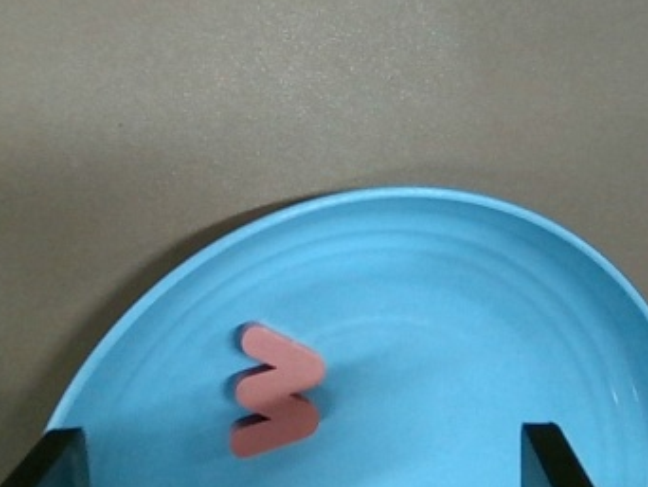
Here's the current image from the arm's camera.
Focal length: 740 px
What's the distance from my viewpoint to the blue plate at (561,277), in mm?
219 millimeters
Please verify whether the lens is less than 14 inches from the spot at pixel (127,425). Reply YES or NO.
YES
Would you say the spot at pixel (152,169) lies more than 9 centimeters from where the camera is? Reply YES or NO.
YES
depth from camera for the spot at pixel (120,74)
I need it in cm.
19.8 centimeters
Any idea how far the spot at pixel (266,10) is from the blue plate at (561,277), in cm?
11.7 centimeters
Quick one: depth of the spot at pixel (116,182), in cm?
20.1 centimeters
